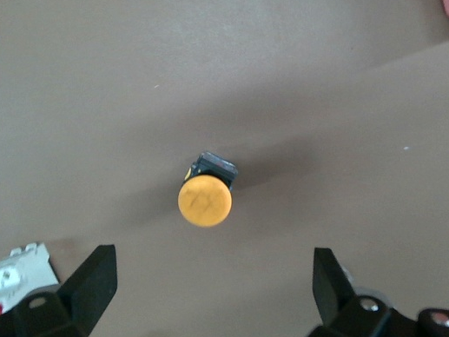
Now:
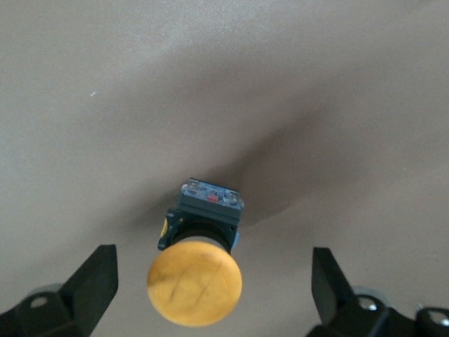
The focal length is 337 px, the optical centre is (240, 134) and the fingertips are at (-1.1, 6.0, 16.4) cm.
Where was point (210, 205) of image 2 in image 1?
[217, 167]
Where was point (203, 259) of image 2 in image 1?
[213, 186]
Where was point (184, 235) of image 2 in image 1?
[202, 175]
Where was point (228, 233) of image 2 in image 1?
[227, 182]
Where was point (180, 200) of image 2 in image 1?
[199, 160]
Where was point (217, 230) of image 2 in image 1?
[221, 178]
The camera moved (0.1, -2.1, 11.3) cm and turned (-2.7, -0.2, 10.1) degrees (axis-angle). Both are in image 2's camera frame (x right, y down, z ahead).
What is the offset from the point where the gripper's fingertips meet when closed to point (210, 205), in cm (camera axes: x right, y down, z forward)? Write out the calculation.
In image 1: (217, 167)
Lens distortion: small
Corrected for the turn = (217, 167) rotated by (2.7, 0.2, -10.1) degrees = (223, 155)
Parallax in y = 155 − 205 = -50 px
Pixels from centre = 155 − 134 = 21 px
Depth = (focal length × move down − pixels from centre × move ahead) / parallax = (337 × (-2.1) − 21 × 11.3) / (-50) = (-707.7 − 237.3) / (-50) = -945 / (-50) = 18.9 cm
Right of the camera = (x − centre x) × depth / focal length = (210 − 240) × 18.9 / 337 = -1.7 cm
Down from the camera = (y − centre y) × depth / focal length = (205 − 134) × 18.9 / 337 = 4.0 cm
From the fingertips = (right, down, depth) − fingertips = (-1.7, 4.0, 18.9) − (-1.1, 6.0, 16.4) = (-0.6, -2.0, 2.5) cm
Would closing now pinch that exact spot? no
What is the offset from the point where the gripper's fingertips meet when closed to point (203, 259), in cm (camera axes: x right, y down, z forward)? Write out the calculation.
In image 1: (213, 186)
Lens distortion: small
Corrected for the turn = (213, 186) rotated by (2.7, 0.2, -10.1) degrees = (222, 174)
Parallax in y = 174 − 259 = -85 px
Pixels from centre = 174 − 134 = 40 px
Depth = (focal length × move down − pixels from centre × move ahead) / parallax = (337 × (-2.1) − 40 × 11.3) / (-85) = (-707.7 − 452) / (-85) = -1159.7 / (-85) = 13.6 cm
Right of the camera = (x − centre x) × depth / focal length = (203 − 240) × 13.6 / 337 = -1.5 cm
Down from the camera = (y − centre y) × depth / focal length = (259 − 134) × 13.6 / 337 = 5.0 cm
From the fingertips = (right, down, depth) − fingertips = (-1.5, 5.0, 13.6) − (-1.1, 6.0, 16.4) = (-0.4, -1.0, -2.8) cm
Would closing now pinch that exact spot? maybe
